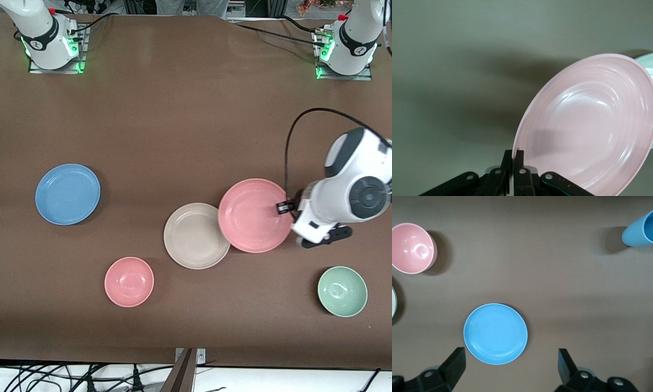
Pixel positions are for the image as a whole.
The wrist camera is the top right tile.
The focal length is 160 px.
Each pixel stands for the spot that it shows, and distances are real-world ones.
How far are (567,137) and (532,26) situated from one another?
0.173m

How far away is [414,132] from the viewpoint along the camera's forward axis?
302mm

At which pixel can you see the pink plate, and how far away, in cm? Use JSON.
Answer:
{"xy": [587, 130], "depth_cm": 18.0}

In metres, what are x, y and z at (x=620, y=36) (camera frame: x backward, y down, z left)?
(-0.257, -0.104, -0.159)

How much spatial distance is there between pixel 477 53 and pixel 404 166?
0.288 meters

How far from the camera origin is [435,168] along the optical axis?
33.7 cm

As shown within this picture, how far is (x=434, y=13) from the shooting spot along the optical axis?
230 millimetres

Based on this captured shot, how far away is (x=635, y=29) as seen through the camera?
0.253 meters

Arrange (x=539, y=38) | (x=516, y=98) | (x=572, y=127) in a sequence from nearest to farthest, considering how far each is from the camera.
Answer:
(x=572, y=127), (x=539, y=38), (x=516, y=98)

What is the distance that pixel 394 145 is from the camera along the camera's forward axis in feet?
1.018

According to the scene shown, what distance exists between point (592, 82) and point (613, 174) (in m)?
0.127

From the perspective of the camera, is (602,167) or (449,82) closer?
(602,167)

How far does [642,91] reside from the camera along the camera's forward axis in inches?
6.59

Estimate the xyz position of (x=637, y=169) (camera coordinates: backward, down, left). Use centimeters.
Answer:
(-19.4, 8.6, -14.1)

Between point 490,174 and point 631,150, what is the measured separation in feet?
0.581

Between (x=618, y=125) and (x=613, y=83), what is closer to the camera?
(x=613, y=83)

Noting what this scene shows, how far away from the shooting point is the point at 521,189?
0.296 feet

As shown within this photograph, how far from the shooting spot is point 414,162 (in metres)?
0.328
